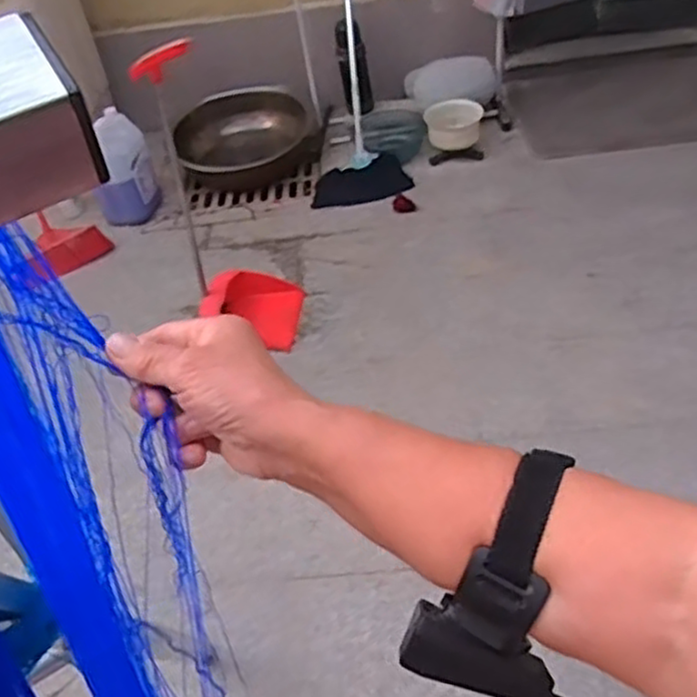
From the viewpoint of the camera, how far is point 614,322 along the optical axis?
88.81 inches

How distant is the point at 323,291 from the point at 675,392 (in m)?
1.123

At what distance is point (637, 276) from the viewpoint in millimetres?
2293

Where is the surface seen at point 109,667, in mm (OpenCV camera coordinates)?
(-114, 152, 339)

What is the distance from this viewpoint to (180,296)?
2.604 m

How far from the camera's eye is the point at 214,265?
7.910 ft

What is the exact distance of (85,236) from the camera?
101.38 inches

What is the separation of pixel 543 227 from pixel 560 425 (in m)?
0.853

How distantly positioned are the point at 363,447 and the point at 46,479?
168 mm

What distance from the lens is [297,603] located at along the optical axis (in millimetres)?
1438

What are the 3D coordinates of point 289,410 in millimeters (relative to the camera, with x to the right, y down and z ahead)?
(-29, 31, 355)

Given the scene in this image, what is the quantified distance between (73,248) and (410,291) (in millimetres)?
1232

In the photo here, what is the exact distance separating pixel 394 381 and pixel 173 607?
1549 millimetres

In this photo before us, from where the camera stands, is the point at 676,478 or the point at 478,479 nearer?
the point at 478,479

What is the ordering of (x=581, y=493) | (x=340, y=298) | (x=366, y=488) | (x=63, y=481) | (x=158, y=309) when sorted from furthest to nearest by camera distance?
(x=158, y=309), (x=340, y=298), (x=63, y=481), (x=366, y=488), (x=581, y=493)

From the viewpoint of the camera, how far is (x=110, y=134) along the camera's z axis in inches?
98.95

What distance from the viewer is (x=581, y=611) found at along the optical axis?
29.9 centimetres

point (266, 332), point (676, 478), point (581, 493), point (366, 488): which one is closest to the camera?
point (581, 493)

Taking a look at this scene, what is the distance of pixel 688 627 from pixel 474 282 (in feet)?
6.426

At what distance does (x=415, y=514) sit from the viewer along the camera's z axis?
0.328 m

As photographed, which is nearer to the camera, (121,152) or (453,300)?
(453,300)

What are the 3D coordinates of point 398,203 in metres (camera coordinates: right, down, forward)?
(0.183, -0.535, 2.619)

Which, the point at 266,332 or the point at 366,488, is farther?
the point at 266,332
